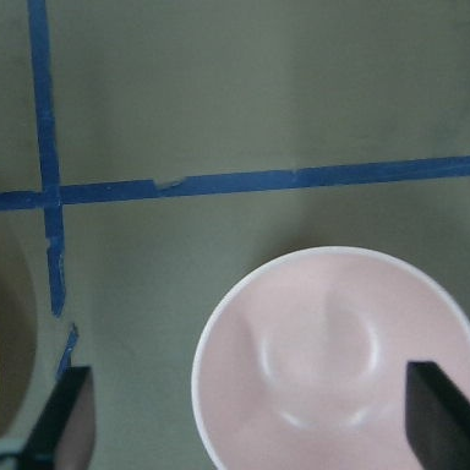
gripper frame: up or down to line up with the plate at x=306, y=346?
Go down.

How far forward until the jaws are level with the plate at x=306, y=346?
Close to 12.3 centimetres.

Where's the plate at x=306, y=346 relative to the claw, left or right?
Right, as far as I can tell.

